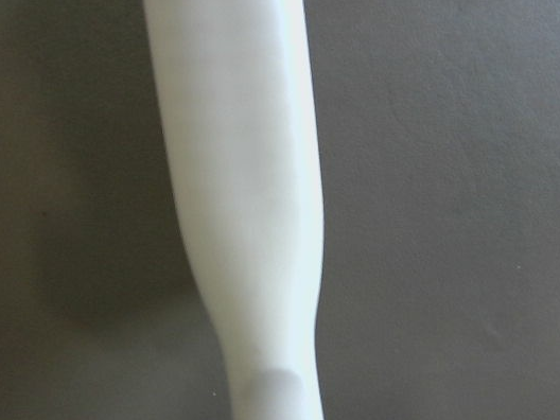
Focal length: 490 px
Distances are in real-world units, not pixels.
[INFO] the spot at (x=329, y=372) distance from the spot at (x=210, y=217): 4 inches
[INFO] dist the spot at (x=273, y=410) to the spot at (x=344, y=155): 4 inches
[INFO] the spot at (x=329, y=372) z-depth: 8 inches
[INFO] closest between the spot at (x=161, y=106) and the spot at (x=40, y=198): The spot at (x=161, y=106)
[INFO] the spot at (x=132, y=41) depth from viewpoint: 7 inches
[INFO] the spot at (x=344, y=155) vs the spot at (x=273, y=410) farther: The spot at (x=344, y=155)
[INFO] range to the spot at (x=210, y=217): 5 inches
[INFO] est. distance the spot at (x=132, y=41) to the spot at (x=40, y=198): 3 inches
